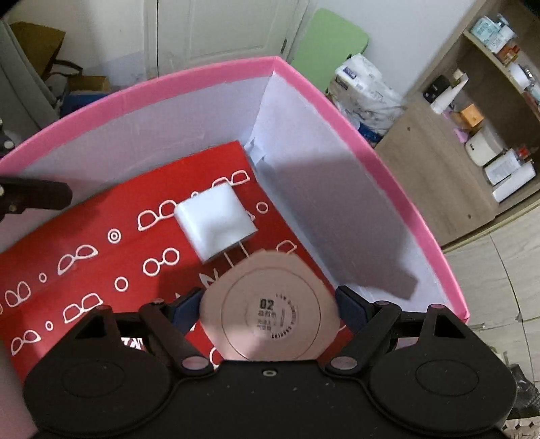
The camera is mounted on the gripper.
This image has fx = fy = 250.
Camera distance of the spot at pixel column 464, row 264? 69.5 cm
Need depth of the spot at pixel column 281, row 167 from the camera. 20.2 cm
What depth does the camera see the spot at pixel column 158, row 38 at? 78.1 cm
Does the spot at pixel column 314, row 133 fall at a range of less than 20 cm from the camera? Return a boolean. true
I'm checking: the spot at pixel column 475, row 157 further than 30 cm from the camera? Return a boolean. true
